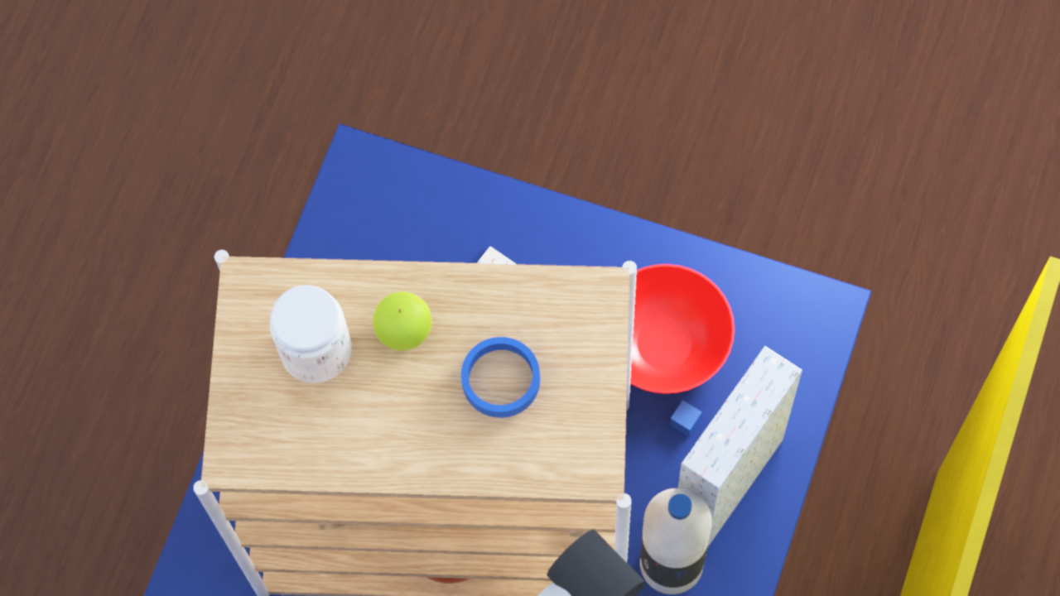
Query: The bowl seen at (677, 329) vs the surface at (98, 571): is the first one nearer the camera?
Result: Yes
Query: What's the range from the camera to the surface at (640, 363), in feet? Roughly is fine. Use a full sentence.
Result: The image puts the surface at (640, 363) at a depth of 11 ft.
Query: At what distance from the camera does the cube seen at (686, 418) appear, in feet? Roughly is fine. Use a full sentence.
Result: The cube seen at (686, 418) appears at a camera distance of 11 ft.
Query: Guess how far the box seen at (741, 436) is from the lens. (in feet) Roughly is fine. Use a full sentence.
Result: From where the picture was taken, the box seen at (741, 436) is about 10 ft away.
